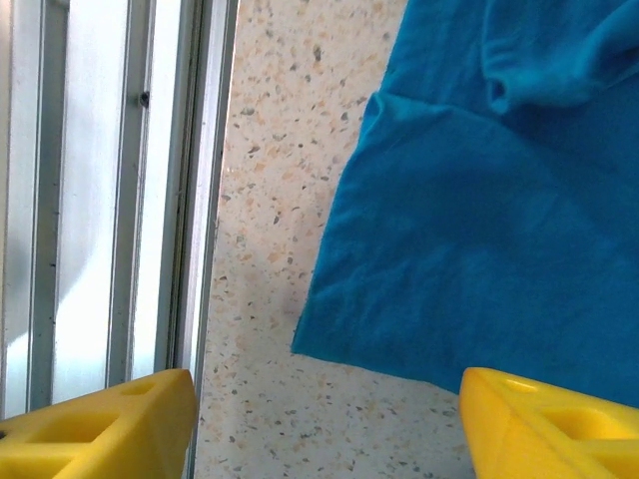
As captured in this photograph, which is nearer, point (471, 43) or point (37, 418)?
point (37, 418)

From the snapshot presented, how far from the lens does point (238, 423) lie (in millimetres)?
157

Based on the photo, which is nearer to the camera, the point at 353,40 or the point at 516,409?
the point at 516,409

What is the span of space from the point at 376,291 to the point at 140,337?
0.304ft

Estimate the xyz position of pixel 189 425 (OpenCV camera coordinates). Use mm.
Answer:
(-31, 43, 91)

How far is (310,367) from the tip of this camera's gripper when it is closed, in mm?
64

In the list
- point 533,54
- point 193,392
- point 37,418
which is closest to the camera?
point 37,418

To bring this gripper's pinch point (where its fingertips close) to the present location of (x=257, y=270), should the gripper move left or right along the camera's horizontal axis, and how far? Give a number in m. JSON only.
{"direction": "left", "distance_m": 0.026}

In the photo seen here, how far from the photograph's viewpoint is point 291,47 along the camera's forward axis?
14.1cm

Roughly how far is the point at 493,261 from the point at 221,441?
0.130 metres

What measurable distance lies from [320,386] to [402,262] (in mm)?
59

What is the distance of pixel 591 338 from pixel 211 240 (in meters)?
0.153

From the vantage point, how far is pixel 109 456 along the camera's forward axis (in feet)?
0.193

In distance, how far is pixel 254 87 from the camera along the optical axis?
14.2 cm

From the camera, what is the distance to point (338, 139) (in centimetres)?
14.5

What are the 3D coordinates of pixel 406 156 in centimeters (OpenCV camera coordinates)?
(3.0, -3.1, 13.7)

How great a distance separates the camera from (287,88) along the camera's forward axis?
14.3 centimetres

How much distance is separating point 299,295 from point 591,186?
119 millimetres

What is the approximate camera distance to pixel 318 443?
158 mm

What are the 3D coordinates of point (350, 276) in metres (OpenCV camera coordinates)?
(0.011, 0.012, 0.144)

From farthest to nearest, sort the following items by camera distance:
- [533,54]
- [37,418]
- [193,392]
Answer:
[533,54], [193,392], [37,418]

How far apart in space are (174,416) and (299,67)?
0.392 ft

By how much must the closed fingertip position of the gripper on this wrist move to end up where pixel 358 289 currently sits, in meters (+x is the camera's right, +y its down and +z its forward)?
(0.013, -0.018, 0.051)

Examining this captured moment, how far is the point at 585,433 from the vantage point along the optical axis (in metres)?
0.071

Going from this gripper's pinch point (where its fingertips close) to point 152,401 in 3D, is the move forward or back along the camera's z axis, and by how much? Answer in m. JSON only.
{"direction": "back", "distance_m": 0.019}

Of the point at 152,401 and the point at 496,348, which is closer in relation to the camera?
the point at 152,401

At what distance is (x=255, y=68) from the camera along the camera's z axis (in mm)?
141
